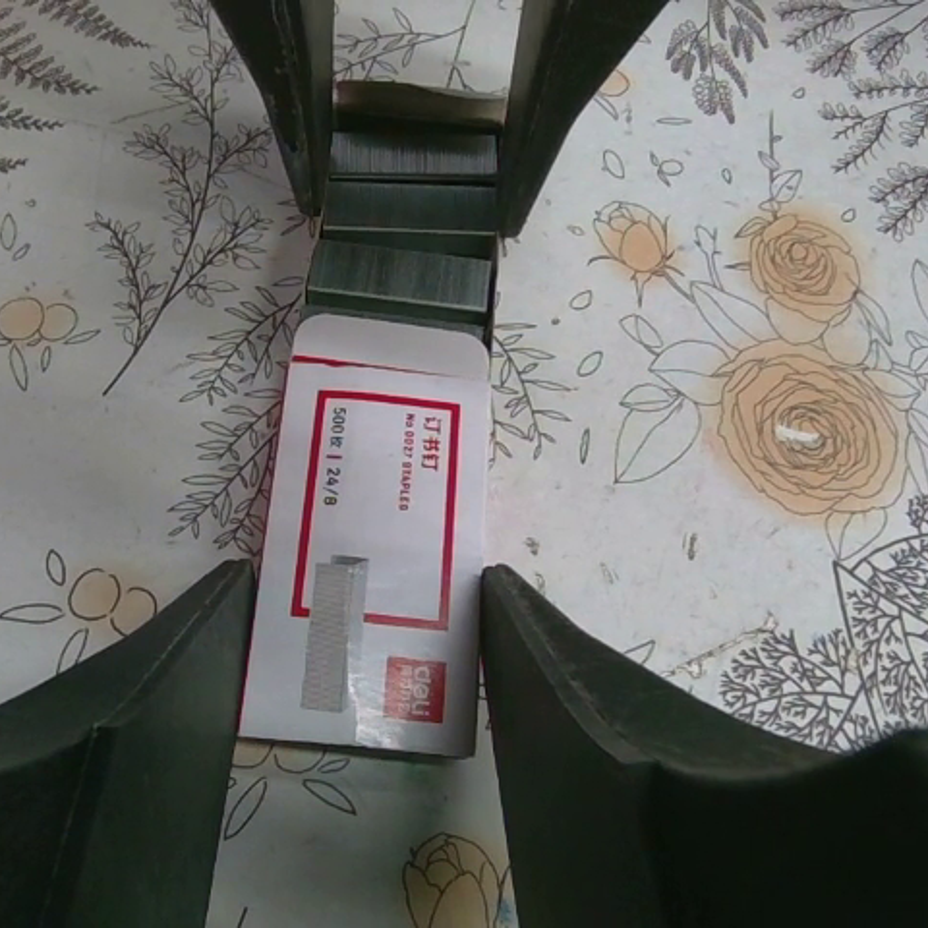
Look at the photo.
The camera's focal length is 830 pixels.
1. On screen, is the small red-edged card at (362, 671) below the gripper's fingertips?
yes
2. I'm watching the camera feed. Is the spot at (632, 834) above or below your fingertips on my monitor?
below
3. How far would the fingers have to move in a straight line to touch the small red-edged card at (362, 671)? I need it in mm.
~18 mm
